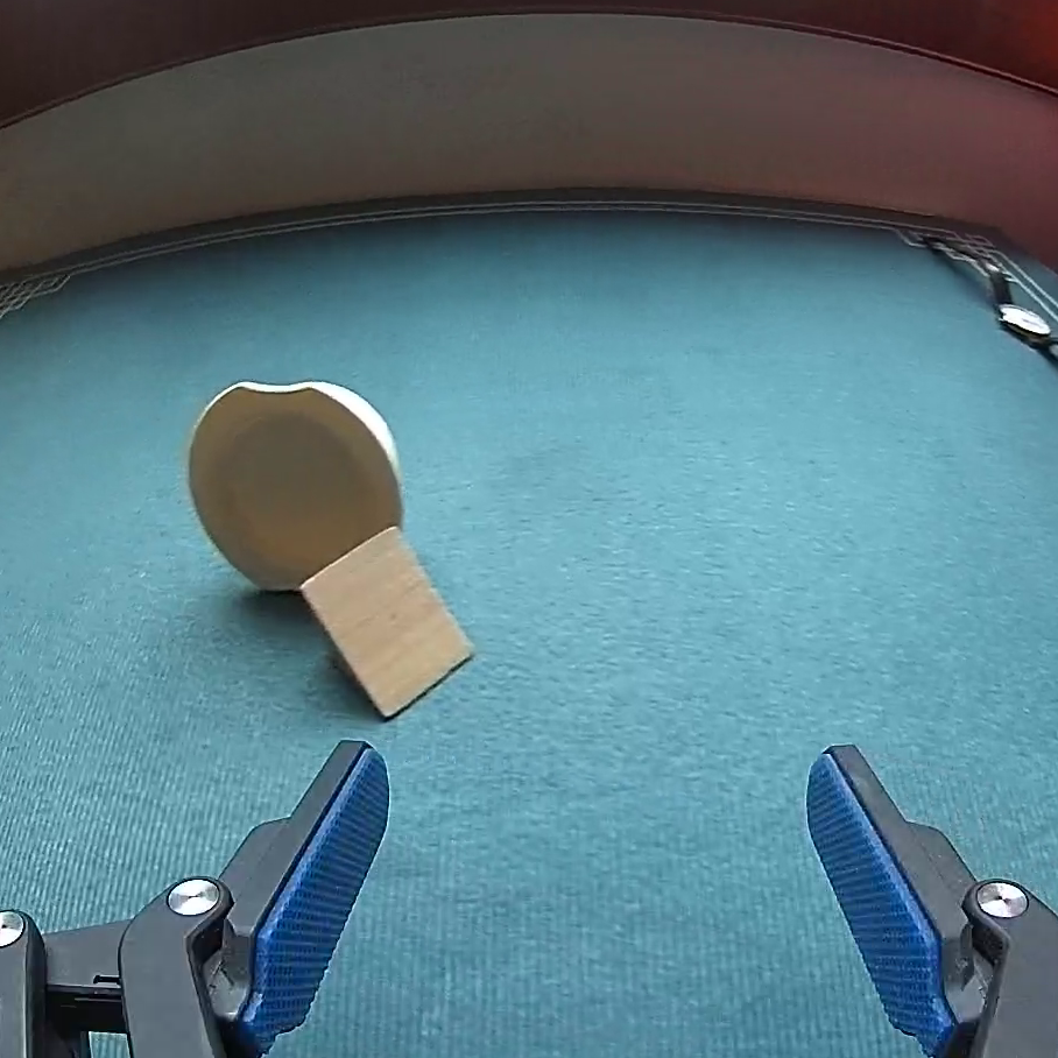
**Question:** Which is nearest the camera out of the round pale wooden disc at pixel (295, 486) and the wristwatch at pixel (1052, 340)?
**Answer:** the round pale wooden disc

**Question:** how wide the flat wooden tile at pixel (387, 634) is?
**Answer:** 30 millimetres

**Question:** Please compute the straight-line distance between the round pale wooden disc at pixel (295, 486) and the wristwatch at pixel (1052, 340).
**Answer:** 358 millimetres

